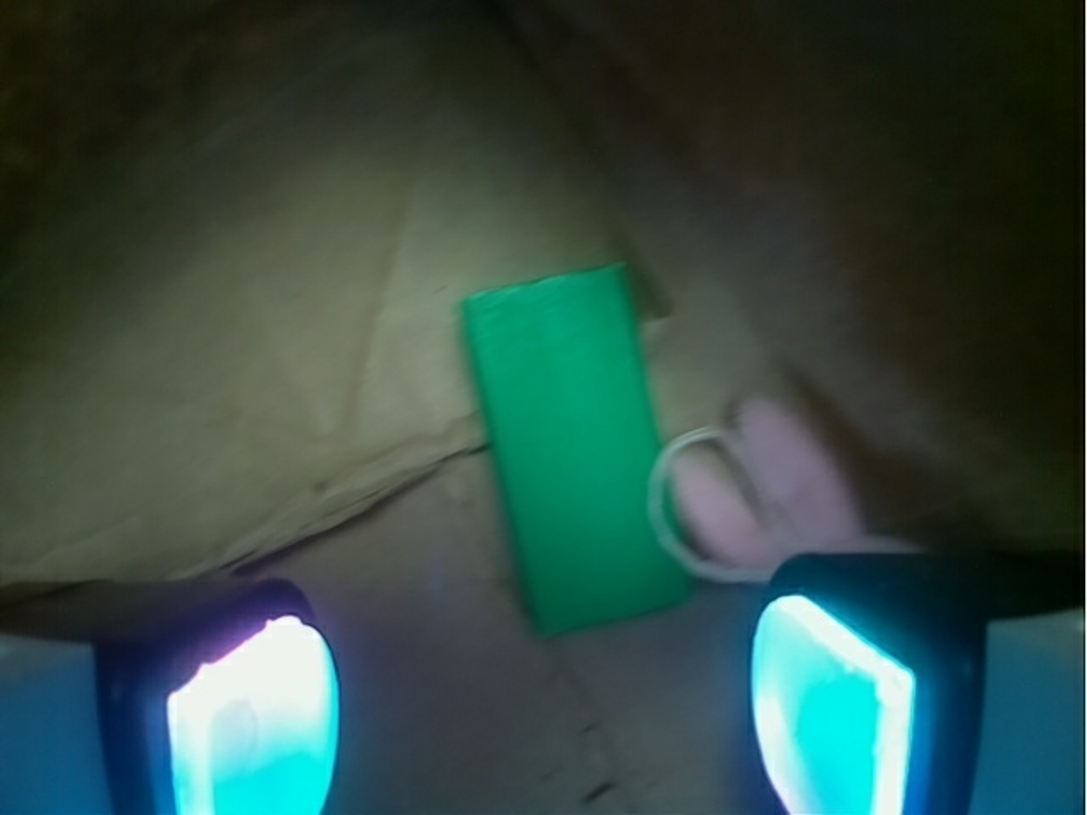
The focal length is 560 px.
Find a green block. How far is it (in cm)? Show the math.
Position in the image: (552, 343)
Edge pixels: (541, 280), (612, 621)
Apparent size = √((612 − 541)² + (621 − 280)²) = 348 px
Physical size ≈ 6.9 cm
Depth = focal length × physical size / apparent size = 560 × 6.9 / 348 = 11.1 cm
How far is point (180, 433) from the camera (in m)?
0.110
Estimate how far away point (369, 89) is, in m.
0.126
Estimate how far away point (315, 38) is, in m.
0.125
